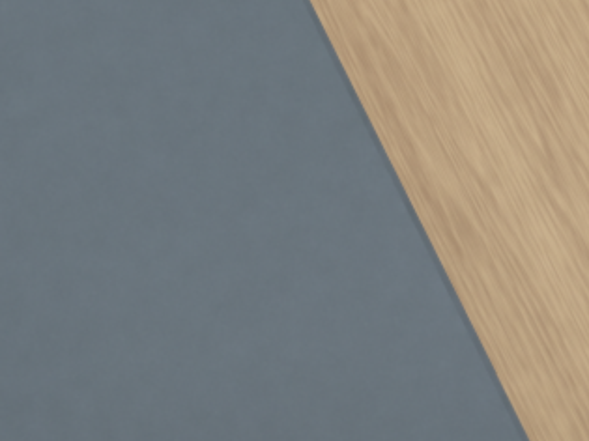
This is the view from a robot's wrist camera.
- How far into the scene is point (447, 200), counting from the camera? Use centimeters. Answer in a sentence.
- Its depth is about 88.8 cm.
- How far does the camera sit from point (81, 385)? Use centimeters. Tell me briefly.
- About 24.6 cm from the camera.
- What's the length of the vector from point (447, 200) to point (270, 109)? Use centimeters. Tell me briefly.
- 66.0 cm
- Give the depth of point (326, 294) relative to the camera. Use centimeters. Tell me briefly.
- Approximately 23.9 cm.
- At what distance from the camera does point (270, 109) appear? Use centimeters. Answer in a sentence.
- It's roughly 24.7 cm from the lens.
- How far away from the viewer does point (369, 157) sit? Use centimeters. Answer in a sentence.
- Point (369, 157) sits about 24.2 cm away.
- Taking depth into account, what's the distance between point (81, 385) and point (369, 157)? Use centimeters. Tell me briefly.
- About 10.0 cm.
